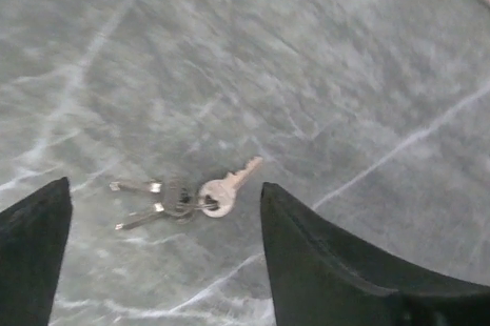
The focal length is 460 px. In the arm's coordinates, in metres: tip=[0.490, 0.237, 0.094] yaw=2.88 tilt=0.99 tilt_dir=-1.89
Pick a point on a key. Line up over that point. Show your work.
Key: at (217, 195)
Spot straight below the gripper: (155, 191)
Error right in the image ≈ 0.031 m
Error up in the image ≈ -0.002 m
Image right, in the arm's axes = (cos(yaw), sin(yaw)) = (cos(2.88), sin(2.88)) = (-0.966, 0.259)
Image up, in the arm's axes = (-sin(yaw), cos(yaw)) = (-0.259, -0.966)
Move = error right × image right + error up × image up = 0.031 × (-0.966, 0.259) + (-0.002) × (-0.259, -0.966) = (-0.029, 0.010) m
New position = tip + move = (0.490, 0.237) + (-0.029, 0.010) = (0.461, 0.247) m
Distance to move = √((-0.029)² + 0.010²) = 0.031 m
Lined up to begin with (within 0.02 m)? 0.031 ≥ 0.02, so no
